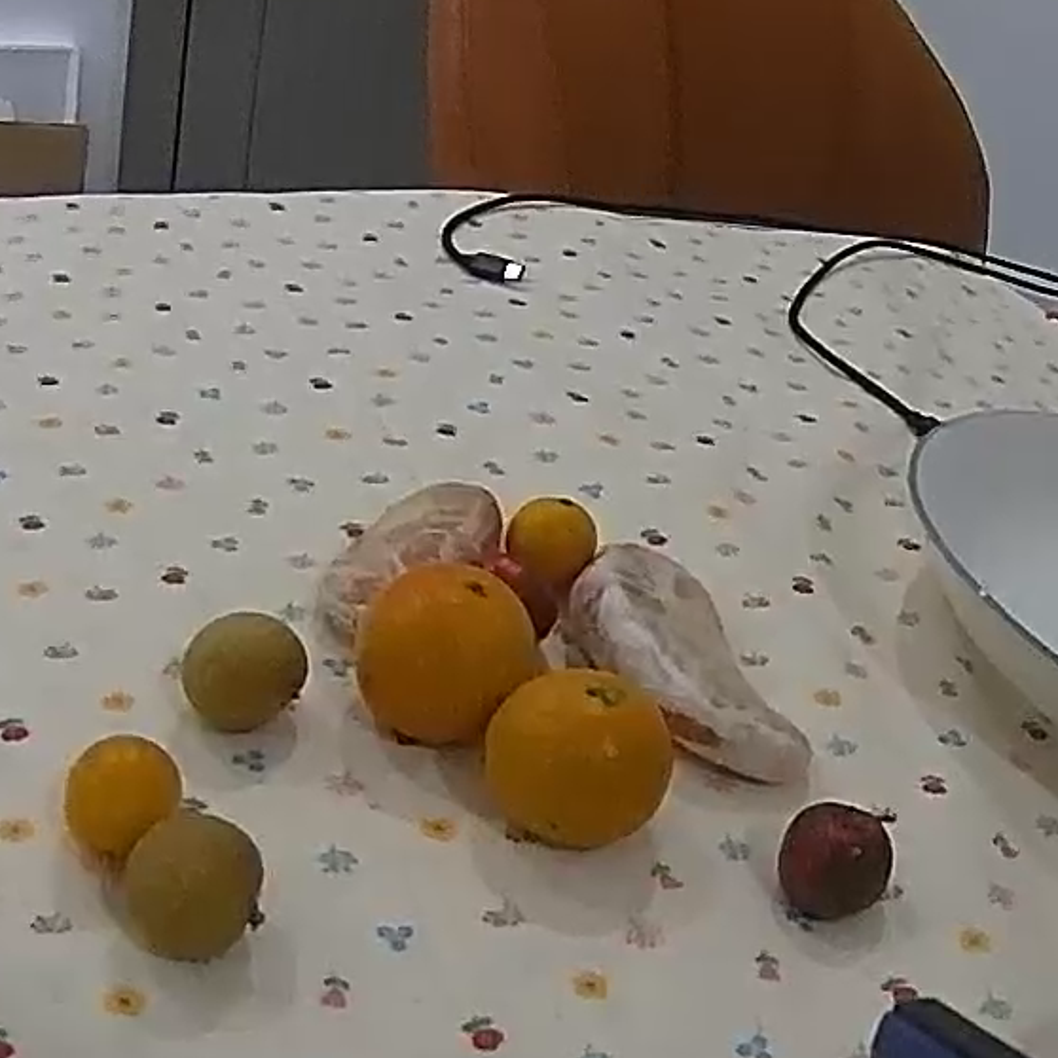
1. A curtain drawn across the picture starting from the left side would cover which first, the brownish-green fruit at (192, 878) or the small orange at (444, 638)?
the brownish-green fruit
2. When shrinking the frame from the right edge only, which survives the crop longest, the small orange at (444, 638) or the brownish-green fruit at (192, 878)?
the brownish-green fruit
